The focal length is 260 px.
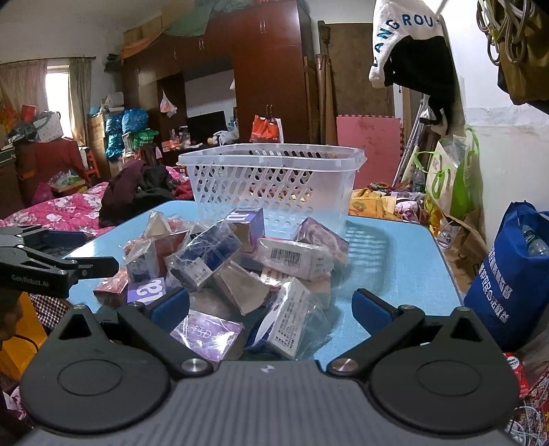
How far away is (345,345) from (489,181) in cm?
94.7

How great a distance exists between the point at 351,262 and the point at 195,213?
0.328 metres

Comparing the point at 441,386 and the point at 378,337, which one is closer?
the point at 441,386

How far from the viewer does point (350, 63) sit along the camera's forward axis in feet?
7.721

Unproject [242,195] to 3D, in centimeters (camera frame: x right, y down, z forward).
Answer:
(-4.3, -4.9, 36.6)

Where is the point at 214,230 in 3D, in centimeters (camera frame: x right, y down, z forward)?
(-5.2, 0.1, 23.1)

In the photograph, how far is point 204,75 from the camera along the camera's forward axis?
2895mm

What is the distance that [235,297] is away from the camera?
0.196 meters

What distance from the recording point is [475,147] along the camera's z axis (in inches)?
30.60

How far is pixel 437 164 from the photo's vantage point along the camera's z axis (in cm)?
88.5

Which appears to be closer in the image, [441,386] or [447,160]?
[441,386]

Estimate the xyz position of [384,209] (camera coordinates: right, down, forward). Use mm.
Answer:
(501, -89, 1066)

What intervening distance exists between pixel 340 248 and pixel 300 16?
109.01 inches

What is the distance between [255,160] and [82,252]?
34.0cm

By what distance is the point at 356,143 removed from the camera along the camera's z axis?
260.2 cm

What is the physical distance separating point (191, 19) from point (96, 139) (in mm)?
2097

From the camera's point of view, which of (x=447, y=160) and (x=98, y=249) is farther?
(x=447, y=160)

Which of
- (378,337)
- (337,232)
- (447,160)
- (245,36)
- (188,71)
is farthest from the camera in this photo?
(188,71)

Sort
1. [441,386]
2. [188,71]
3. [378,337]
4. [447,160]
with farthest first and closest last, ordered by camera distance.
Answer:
1. [188,71]
2. [447,160]
3. [378,337]
4. [441,386]

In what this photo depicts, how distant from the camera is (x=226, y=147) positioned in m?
0.513

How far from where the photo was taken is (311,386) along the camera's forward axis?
5.0 centimetres

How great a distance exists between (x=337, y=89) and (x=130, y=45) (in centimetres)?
302.0

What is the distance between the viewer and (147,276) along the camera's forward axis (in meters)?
0.228
